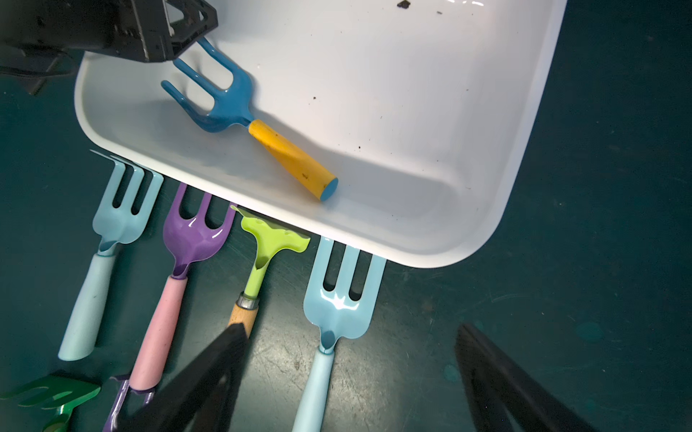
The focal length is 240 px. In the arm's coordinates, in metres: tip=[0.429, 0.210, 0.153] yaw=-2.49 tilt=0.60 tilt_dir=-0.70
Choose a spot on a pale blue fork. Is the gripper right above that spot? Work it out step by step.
Pale blue fork: at (337, 299)
Where the gripper would land: (366, 284)
Gap right in the image ≈ -0.028 m
Gap up in the image ≈ -0.014 m
Image right, in the arm's axes = (cos(yaw), sin(yaw)) = (cos(-2.49), sin(-2.49)) = (-0.795, -0.606)
Image up, in the arm's axes = (-sin(yaw), cos(yaw)) = (0.606, -0.795)
Move = gap right × image right + gap up × image up = -0.028 × (-0.795, -0.606) + (-0.014) × (0.606, -0.795) = (0.014, 0.028) m
Target = tip + move = (0.429, 0.210) + (0.014, 0.028) = (0.443, 0.238) m
Distance to move = √(0.014² + 0.028²) = 0.031 m
Lined up (within 0.02 m)? 0.031 ≥ 0.02, so no
